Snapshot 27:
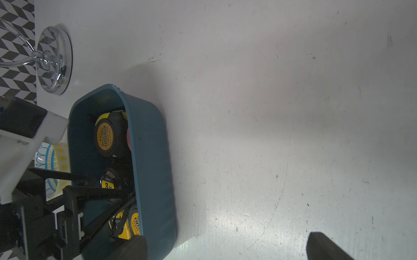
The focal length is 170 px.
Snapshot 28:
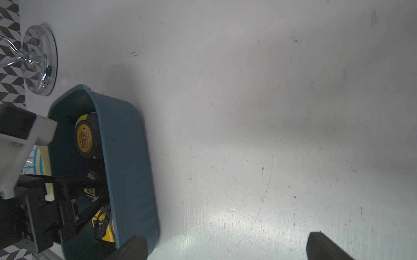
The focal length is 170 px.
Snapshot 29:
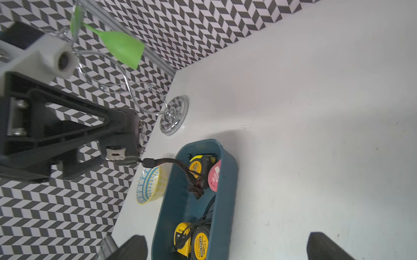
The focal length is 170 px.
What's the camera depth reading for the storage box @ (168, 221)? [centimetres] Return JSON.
{"result_cm": 35.2}
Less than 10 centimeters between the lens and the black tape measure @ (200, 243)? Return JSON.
{"result": false}
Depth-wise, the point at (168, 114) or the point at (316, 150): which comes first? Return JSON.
{"result": "point at (316, 150)"}
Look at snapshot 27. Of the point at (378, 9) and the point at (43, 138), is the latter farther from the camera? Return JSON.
{"result": true}
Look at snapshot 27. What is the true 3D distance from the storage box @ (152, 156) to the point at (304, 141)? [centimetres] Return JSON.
{"result_cm": 17.8}
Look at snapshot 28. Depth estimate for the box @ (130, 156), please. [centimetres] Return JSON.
{"result_cm": 21.8}
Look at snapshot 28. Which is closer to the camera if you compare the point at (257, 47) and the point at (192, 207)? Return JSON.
{"result": "point at (257, 47)"}
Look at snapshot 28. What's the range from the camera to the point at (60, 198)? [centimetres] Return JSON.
{"result_cm": 20.7}
